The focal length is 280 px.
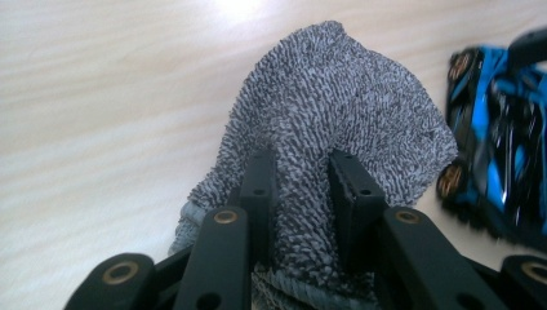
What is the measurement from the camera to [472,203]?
139 millimetres

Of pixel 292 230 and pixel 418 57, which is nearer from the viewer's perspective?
pixel 292 230

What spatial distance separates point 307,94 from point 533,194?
0.13 meters

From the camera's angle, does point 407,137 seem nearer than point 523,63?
Yes

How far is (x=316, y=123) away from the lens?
91 millimetres

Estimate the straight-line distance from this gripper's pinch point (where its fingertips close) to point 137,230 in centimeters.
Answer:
8.3

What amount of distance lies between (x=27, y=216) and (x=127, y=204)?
4.3 centimetres

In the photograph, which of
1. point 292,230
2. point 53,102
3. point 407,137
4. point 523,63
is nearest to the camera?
point 292,230

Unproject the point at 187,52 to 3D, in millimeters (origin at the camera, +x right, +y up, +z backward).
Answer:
(-54, 64, -175)

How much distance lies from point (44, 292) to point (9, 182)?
55 mm

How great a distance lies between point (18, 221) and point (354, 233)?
0.15 m

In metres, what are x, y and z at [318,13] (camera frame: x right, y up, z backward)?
(0.033, 0.104, -0.206)

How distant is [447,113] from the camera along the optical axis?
0.19 m

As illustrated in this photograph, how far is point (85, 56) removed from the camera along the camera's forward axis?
0.533 ft

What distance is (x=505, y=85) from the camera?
175 mm

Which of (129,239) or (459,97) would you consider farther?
(459,97)

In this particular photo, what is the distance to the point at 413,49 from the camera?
20.8 cm

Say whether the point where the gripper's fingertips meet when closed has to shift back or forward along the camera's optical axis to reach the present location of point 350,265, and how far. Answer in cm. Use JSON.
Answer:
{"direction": "back", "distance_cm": 3.8}

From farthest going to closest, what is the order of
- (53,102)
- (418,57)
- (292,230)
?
(418,57) > (53,102) > (292,230)

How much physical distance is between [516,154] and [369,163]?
10.8 centimetres

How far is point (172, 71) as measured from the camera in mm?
168

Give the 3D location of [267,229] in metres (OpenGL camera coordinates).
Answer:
(-0.002, -0.019, -0.071)

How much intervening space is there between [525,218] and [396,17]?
16.4 cm

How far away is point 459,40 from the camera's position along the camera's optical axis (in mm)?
220

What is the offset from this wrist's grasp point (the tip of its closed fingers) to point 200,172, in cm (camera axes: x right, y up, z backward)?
(-4.8, -0.2, -3.5)

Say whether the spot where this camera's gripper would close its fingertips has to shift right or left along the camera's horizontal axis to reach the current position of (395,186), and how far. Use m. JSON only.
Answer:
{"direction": "right", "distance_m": 0.032}

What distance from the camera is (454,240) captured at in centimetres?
15.7
